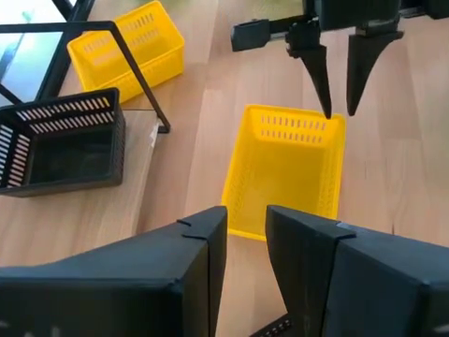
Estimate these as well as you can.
Operator: Identify whether the black basket located at 55,145 is left or right of the gripper in the image.
Robot: Left.
Operator: How far do I shift left or right to line up with the yellow basket located at 285,167?
Robot: Roughly 77mm to the right.
